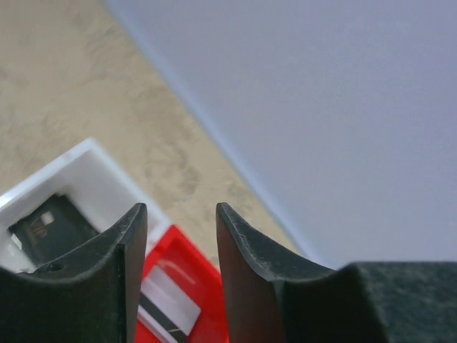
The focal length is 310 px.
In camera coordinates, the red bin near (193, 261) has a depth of 32.2 centimetres.
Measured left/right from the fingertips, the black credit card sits 13.4 centimetres to the left.
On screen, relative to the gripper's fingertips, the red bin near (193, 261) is lower.
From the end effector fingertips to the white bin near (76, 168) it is 19.4 centimetres.
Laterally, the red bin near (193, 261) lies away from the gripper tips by 1.1 centimetres to the right.
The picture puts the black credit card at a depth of 31.4 centimetres.
